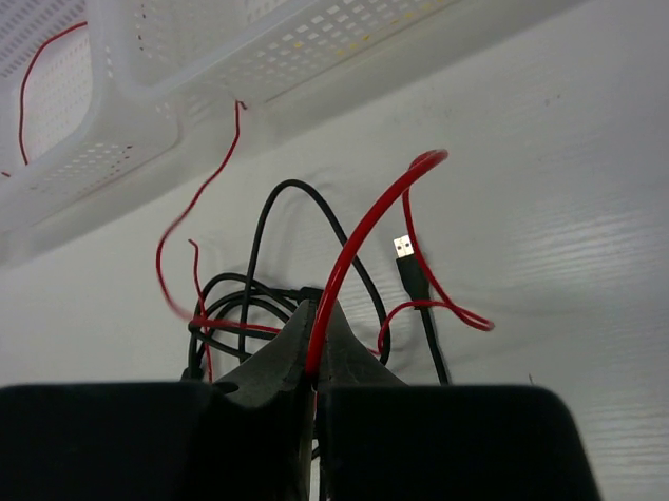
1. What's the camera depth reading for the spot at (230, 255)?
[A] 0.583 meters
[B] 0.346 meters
[B] 0.346 meters
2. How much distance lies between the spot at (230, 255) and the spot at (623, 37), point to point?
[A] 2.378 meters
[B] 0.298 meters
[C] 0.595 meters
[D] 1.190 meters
[B] 0.298 meters
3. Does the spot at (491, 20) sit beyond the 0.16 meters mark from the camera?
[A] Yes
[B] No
[A] Yes
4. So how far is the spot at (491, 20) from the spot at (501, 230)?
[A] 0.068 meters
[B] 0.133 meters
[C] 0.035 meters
[B] 0.133 meters
